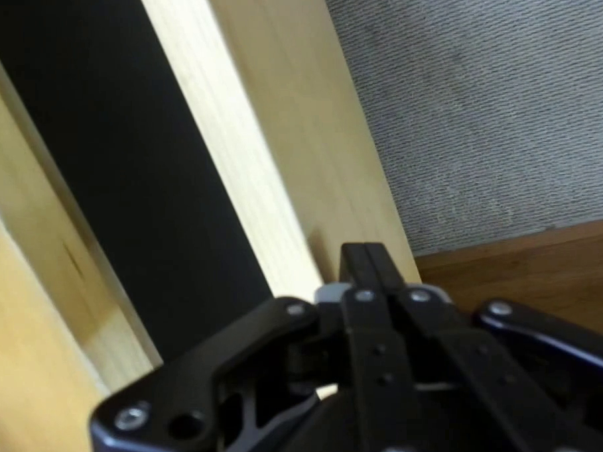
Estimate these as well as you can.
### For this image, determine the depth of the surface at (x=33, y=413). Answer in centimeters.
16.6 centimeters or so.

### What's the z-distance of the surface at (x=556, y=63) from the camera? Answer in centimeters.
About 80.4 centimeters.

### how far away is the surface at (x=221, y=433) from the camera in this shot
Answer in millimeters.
About 93 millimeters.

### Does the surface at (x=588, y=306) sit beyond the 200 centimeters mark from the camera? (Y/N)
N

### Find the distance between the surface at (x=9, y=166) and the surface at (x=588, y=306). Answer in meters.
That's roughly 1.079 meters.

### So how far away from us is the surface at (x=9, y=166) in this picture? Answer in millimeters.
Roughly 142 millimeters.

